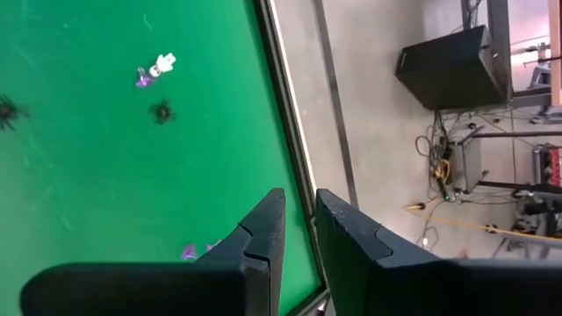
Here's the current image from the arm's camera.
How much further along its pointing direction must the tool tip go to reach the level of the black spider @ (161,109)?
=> 0.252 m.
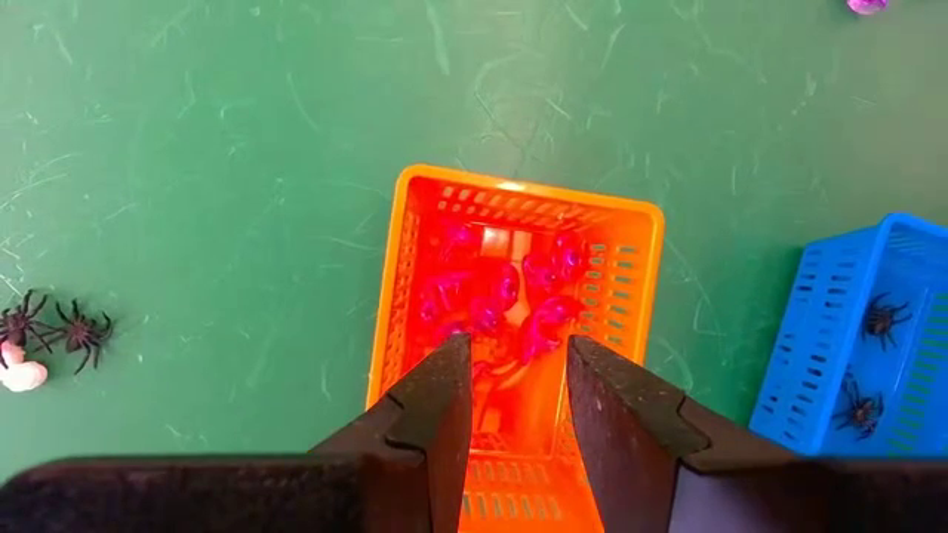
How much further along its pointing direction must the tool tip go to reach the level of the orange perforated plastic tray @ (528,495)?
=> 0.082 m.
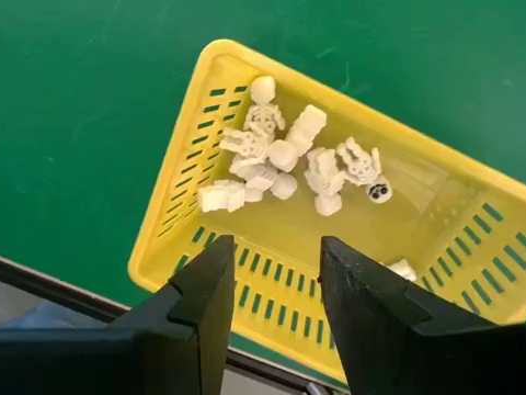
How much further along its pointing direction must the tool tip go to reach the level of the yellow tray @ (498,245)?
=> 0.041 m.
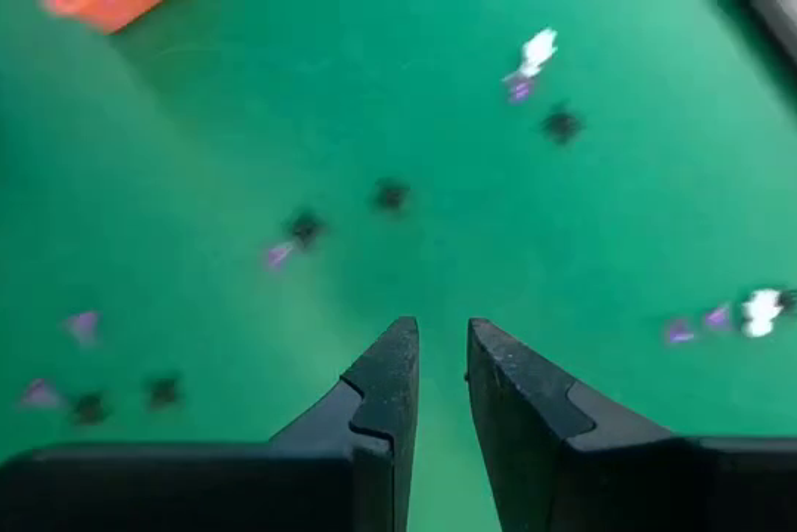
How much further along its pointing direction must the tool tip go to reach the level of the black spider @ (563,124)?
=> 0.288 m.
